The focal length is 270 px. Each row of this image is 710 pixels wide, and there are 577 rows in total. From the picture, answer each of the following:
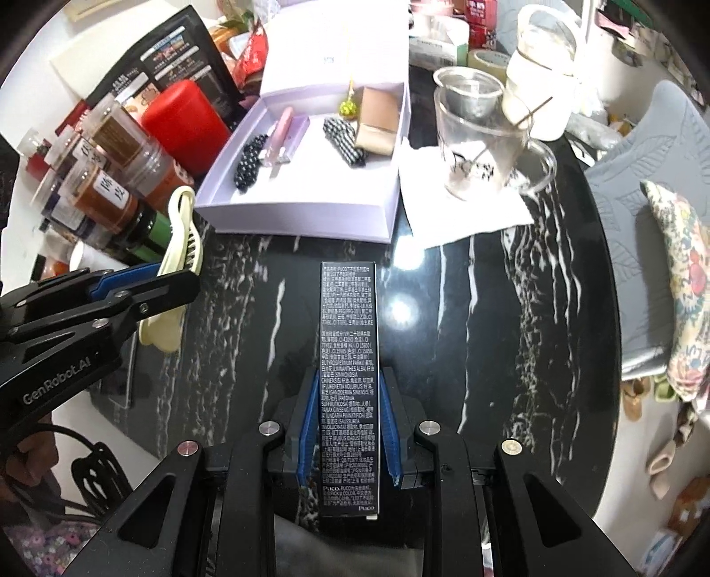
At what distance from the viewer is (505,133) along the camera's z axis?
14.7 centimetres

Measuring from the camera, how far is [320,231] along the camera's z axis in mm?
263

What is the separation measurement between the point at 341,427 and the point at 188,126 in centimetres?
41.0

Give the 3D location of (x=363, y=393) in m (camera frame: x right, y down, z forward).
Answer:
(0.005, 0.036, 0.104)

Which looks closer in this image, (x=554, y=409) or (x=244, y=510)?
(x=244, y=510)

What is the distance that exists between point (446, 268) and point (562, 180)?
211 mm

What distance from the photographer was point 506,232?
0.234m

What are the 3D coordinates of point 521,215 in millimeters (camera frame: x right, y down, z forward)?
(179, -91, 234)

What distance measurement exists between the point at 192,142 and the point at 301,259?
26.1cm

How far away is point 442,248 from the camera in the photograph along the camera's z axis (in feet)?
0.800

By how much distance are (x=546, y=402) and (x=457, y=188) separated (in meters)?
0.216

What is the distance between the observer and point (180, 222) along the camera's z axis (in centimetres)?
12.8

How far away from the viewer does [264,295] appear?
0.270 meters

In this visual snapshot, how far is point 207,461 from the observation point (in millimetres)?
63

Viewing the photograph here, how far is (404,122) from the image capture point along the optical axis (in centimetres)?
25.7

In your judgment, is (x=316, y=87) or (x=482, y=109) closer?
(x=482, y=109)
